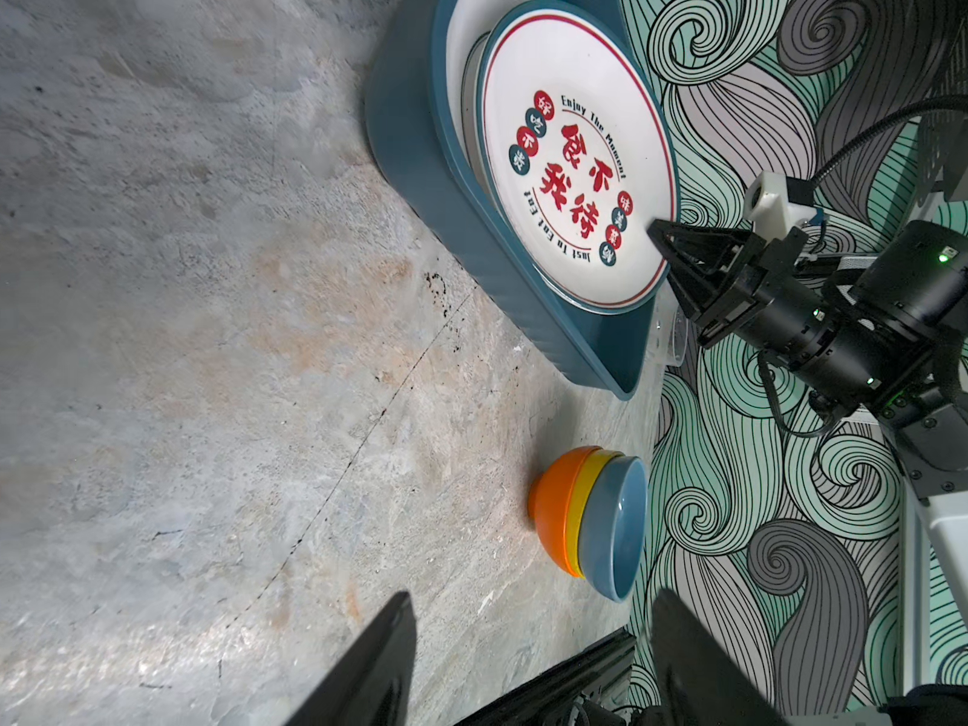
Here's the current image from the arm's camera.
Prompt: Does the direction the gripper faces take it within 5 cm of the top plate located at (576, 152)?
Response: no

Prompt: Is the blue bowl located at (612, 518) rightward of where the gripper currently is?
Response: yes

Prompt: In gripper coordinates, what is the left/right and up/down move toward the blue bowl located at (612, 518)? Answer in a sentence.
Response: The in-plane displacement from the gripper axis to the blue bowl located at (612, 518) amounts to 6.6 cm right and 15.4 cm down.

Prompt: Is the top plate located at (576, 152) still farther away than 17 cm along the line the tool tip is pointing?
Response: yes

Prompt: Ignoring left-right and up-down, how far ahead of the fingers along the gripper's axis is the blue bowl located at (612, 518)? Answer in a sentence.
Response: The approach-axis offset between the TCP and the blue bowl located at (612, 518) is 18.0 cm.

